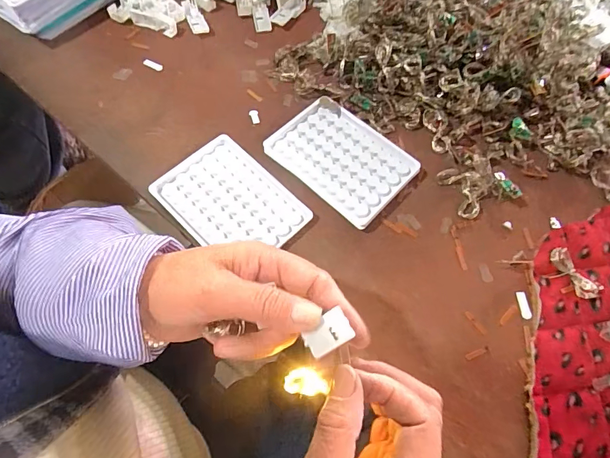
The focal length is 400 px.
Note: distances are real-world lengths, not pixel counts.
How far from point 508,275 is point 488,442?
0.141m

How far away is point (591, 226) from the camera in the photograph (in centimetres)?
37.8

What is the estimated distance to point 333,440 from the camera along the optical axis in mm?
197

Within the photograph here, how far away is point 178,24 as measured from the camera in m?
0.487

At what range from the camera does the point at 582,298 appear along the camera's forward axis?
1.123 feet

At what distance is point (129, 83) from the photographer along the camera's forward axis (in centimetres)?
44.6

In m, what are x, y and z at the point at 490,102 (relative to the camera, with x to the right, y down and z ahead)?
(0.196, -0.133, 0.417)

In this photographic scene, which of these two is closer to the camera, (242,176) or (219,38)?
(242,176)

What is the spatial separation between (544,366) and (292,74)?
0.376 m

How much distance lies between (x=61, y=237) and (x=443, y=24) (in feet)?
1.328

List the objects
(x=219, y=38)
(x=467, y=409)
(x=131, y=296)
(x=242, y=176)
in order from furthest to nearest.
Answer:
1. (x=219, y=38)
2. (x=242, y=176)
3. (x=467, y=409)
4. (x=131, y=296)

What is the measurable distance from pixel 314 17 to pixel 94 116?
0.295m

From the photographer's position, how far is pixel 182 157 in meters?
0.400

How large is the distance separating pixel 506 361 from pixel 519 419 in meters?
0.044

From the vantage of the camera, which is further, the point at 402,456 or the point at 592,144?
the point at 592,144

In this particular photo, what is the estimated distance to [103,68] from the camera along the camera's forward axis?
1.483ft

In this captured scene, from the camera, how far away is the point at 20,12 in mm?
429

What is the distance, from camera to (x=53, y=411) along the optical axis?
0.246 m

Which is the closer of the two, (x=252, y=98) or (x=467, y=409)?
(x=467, y=409)

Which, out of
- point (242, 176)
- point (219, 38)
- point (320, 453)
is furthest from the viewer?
point (219, 38)

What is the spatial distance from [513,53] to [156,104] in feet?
1.276

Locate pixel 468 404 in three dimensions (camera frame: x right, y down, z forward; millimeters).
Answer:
(129, 139, 312)

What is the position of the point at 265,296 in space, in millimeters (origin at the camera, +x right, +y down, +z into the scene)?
(-23, 39, 228)
